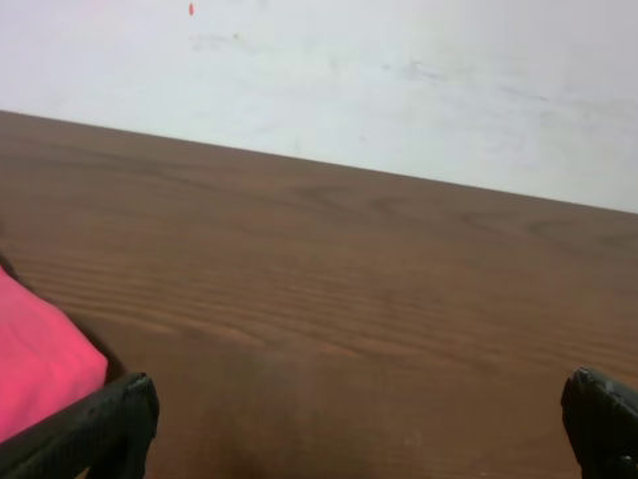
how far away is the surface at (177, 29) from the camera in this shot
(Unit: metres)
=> The z-distance from the camera to the surface at (177, 29) is 0.544m.
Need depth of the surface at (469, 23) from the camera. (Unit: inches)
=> The range from the camera to the surface at (469, 23) is 19.7in.
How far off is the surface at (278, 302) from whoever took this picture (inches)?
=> Looking through the camera, the surface at (278, 302) is about 14.2in away.
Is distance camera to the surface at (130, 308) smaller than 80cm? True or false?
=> True.
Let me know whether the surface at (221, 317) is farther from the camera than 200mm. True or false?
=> True.
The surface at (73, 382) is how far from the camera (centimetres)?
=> The distance from the camera to the surface at (73, 382) is 23.0cm.
